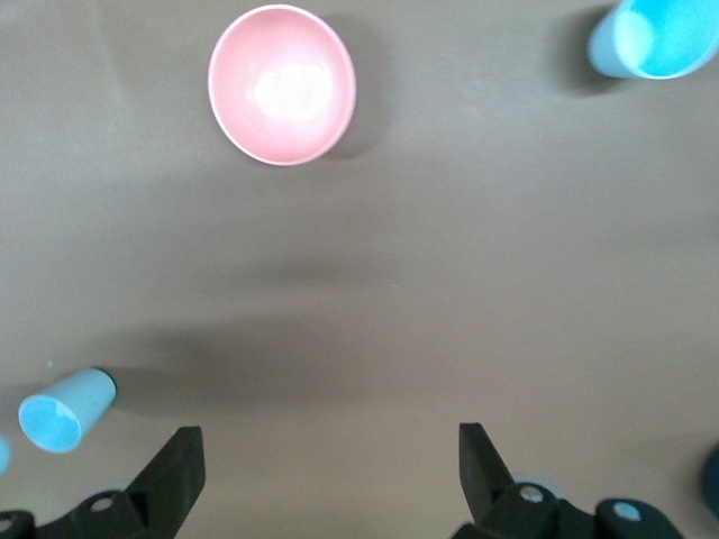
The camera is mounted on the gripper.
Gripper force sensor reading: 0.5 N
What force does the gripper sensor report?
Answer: The gripper force sensor reports 0.5 N.
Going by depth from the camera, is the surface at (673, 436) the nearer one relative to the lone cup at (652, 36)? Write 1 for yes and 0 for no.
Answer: 0
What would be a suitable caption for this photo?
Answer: A robot gripper hovers over a pink bowl and blue cups on a plain grayish surface.
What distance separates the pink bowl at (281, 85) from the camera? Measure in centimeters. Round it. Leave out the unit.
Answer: 43
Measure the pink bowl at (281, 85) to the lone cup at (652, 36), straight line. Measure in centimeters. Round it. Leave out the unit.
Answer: 34
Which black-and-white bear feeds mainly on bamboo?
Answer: The giant panda
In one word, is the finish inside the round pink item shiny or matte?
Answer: Shiny
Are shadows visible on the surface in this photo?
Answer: Yes, they are
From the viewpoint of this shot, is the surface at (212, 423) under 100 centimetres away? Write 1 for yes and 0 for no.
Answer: 1
